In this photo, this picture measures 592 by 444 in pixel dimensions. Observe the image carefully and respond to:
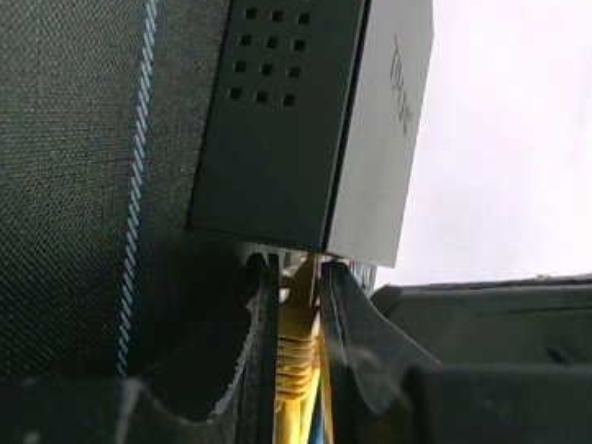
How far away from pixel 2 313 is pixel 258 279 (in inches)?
2.42

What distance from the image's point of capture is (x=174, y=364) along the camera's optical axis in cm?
8.6

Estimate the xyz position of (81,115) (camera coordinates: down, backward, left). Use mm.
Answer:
(-13, -77, 25)

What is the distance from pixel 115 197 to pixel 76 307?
0.050 feet

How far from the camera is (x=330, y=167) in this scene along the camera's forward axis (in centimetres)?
10.9

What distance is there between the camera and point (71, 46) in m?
0.072

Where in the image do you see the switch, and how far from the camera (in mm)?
(328, 43), 111 mm

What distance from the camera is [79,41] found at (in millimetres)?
73

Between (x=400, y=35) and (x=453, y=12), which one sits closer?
(x=400, y=35)

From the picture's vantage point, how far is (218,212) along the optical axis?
0.370 ft

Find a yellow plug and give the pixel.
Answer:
(299, 346)

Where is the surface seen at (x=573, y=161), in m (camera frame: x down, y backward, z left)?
(-0.044, -0.456, -0.200)

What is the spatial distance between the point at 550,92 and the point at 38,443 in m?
0.474

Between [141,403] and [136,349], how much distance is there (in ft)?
0.222

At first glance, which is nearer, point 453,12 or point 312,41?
point 312,41

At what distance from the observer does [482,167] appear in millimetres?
473

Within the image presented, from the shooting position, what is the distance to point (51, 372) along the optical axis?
8.1 cm

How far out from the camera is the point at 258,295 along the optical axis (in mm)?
116

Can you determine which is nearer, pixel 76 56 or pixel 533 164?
pixel 76 56
